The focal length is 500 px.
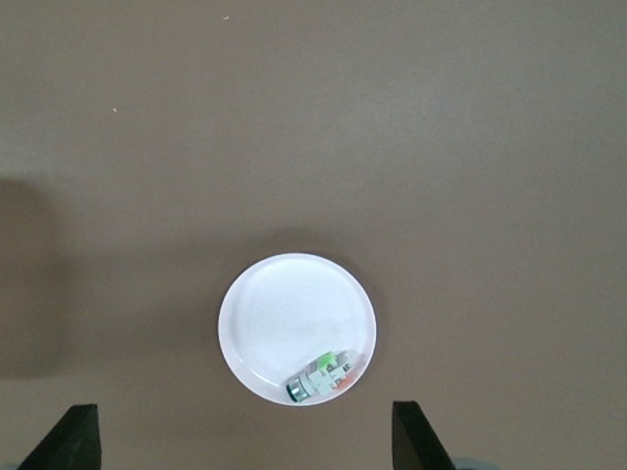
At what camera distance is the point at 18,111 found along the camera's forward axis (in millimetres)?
568

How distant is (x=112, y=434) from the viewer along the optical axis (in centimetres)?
62.1

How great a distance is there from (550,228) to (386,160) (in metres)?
0.20

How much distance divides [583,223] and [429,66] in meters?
0.25

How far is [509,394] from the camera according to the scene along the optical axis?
0.61 metres

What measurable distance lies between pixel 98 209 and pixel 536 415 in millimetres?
579

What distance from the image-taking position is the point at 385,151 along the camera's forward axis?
0.57 metres

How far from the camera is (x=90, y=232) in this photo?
587 mm

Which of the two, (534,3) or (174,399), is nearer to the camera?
(534,3)

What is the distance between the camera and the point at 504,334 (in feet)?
1.96

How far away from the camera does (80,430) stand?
0.427 feet

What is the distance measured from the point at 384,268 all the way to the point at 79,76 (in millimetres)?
422

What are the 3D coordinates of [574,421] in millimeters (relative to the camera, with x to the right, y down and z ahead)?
(308, 221, 610)

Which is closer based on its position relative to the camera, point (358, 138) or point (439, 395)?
point (358, 138)

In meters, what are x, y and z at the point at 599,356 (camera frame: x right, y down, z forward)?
(0.330, 0.140, 0.599)

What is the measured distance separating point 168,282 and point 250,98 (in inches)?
9.44

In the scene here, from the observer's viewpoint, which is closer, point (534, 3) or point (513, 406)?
point (534, 3)

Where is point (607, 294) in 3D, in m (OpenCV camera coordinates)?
(0.334, 0.067, 0.589)

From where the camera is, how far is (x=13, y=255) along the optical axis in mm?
591

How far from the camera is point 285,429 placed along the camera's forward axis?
0.62 m

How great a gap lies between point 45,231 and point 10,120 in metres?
0.14
